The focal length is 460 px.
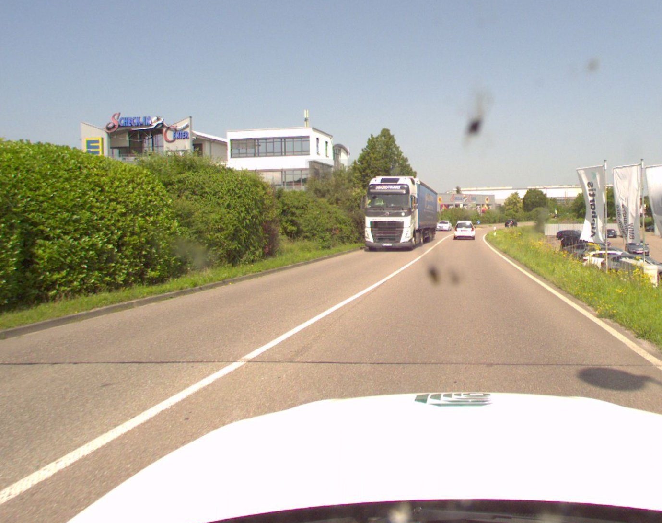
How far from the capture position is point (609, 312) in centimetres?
646

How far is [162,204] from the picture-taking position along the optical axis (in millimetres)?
12546

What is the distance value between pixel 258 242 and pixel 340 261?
3.86 meters

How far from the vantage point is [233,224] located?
50.1 feet

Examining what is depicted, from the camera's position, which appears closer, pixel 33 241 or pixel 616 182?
pixel 33 241

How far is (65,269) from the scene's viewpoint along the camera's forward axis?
10.2 metres

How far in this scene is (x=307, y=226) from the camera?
75.8 feet

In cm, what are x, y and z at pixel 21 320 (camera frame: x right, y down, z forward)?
(-460, 84, 880)

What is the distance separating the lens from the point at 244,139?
6517 cm

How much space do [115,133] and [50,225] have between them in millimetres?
64533

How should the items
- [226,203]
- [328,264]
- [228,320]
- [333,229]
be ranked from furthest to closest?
1. [333,229]
2. [328,264]
3. [226,203]
4. [228,320]

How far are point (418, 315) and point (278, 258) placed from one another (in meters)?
11.1

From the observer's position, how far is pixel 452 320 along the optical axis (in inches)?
275

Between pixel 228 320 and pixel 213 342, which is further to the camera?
pixel 228 320

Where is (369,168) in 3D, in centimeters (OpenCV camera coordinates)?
(417, -939, 4748)

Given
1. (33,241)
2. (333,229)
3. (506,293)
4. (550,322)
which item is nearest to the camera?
(550,322)

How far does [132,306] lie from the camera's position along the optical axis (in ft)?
33.3

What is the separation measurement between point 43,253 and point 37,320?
160cm

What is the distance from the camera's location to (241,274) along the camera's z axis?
556 inches

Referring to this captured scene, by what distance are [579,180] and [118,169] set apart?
18.3m

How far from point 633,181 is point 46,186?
20437mm

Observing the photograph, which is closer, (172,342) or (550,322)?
(550,322)

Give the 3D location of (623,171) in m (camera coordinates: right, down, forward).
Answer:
(13.43, -4.02, 18.77)
